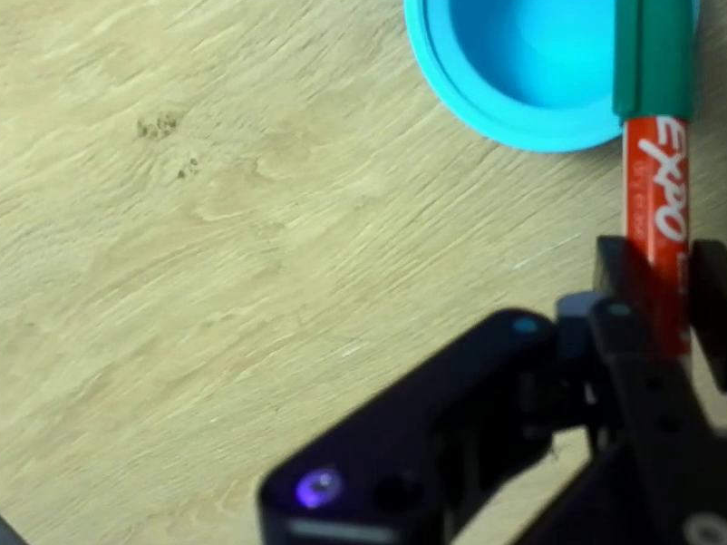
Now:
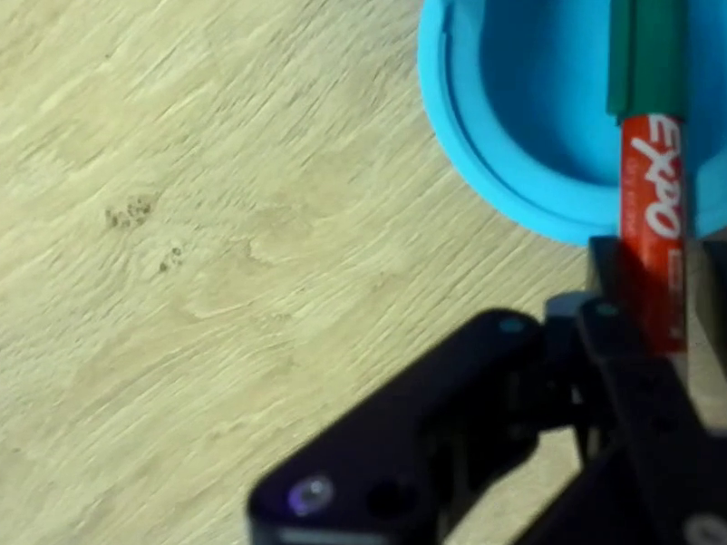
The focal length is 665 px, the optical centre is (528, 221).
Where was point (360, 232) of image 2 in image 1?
[349, 160]
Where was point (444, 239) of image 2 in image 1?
[417, 172]
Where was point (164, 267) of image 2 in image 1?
[182, 174]
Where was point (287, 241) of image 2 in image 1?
[288, 162]
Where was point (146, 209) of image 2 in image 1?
[172, 123]
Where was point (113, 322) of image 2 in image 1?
[132, 217]
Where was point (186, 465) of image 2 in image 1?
[179, 348]
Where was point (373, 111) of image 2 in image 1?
[370, 61]
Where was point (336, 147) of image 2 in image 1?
[337, 87]
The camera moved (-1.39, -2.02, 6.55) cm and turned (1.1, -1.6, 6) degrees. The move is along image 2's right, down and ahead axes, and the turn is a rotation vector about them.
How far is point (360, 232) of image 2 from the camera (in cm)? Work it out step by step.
In image 1: (349, 160)
Lens distortion: small
Corrected for the turn = (349, 160) rotated by (-1.1, 1.6, -6) degrees = (364, 191)
Parallax in y = 191 - 232 = -41 px
Pixels from centre = 191 - 221 = -30 px
Depth = (focal length × move down - pixels from centre × move ahead) / parallax = (665 × (-2.02) - (-30) × 6.55) / (-41) = (-1343.3 - (-196.5)) / (-41) = -1146.8 / (-41) = 28.0 cm
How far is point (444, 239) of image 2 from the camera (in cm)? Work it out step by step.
In image 1: (417, 172)
Lens distortion: small
Corrected for the turn = (417, 172) rotated by (-1.1, 1.6, -6) degrees = (432, 196)
Parallax in y = 196 - 239 = -43 px
Pixels from centre = 196 - 221 = -25 px
Depth = (focal length × move down - pixels from centre × move ahead) / parallax = (665 × (-2.02) - (-25) × 6.55) / (-43) = (-1343.3 - (-163.75)) / (-43) = -1179.55 / (-43) = 27.4 cm
